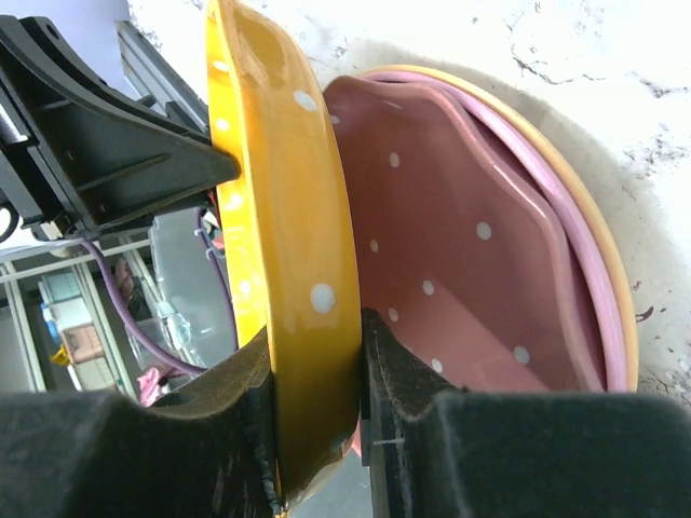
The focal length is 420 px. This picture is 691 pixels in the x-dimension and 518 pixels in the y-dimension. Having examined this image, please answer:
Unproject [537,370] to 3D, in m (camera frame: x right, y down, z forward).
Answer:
(0.060, 0.035, 0.135)

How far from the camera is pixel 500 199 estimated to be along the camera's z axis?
0.409ft

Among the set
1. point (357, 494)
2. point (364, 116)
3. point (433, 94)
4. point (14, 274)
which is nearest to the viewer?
point (433, 94)

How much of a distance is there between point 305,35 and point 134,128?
107 millimetres

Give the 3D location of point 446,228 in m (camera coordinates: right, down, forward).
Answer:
(0.035, -0.012, 0.152)

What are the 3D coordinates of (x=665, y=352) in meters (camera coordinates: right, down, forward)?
(0.103, 0.029, 0.136)

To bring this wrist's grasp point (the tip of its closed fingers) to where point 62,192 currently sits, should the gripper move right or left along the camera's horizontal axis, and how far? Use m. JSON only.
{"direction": "left", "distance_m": 0.136}

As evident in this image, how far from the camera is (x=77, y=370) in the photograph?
6.794ft

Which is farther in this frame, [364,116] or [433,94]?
[364,116]

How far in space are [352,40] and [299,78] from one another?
11.3cm

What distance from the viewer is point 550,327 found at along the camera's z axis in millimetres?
124

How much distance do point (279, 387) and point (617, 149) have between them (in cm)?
12.2

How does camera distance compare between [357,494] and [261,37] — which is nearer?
[261,37]

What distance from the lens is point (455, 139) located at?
13.2 centimetres

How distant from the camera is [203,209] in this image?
488 mm

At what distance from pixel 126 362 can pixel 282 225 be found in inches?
94.28

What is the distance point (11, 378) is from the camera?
200.4cm

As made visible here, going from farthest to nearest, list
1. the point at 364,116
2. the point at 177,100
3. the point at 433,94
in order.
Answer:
the point at 177,100, the point at 364,116, the point at 433,94

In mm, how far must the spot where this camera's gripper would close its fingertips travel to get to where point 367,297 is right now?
54

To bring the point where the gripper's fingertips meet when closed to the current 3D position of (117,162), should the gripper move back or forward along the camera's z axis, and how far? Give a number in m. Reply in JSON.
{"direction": "forward", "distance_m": 0.068}

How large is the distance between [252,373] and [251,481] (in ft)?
0.08

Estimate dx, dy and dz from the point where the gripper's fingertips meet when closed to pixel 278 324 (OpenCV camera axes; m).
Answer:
(-0.010, -0.006, -0.056)

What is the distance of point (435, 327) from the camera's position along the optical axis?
171 millimetres

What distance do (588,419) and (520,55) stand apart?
0.478ft

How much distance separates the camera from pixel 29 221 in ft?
0.66

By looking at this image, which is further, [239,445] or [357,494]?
[357,494]

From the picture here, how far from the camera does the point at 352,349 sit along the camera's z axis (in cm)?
10.6
